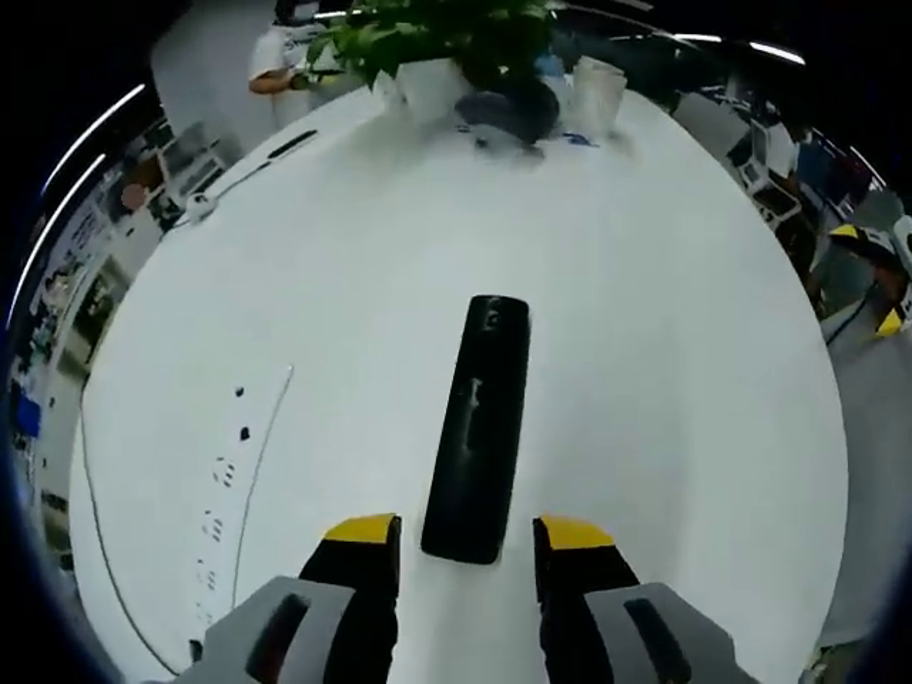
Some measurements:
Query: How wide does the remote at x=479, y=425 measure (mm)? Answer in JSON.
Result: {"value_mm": 42}
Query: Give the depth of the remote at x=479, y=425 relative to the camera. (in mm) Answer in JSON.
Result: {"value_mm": 160}
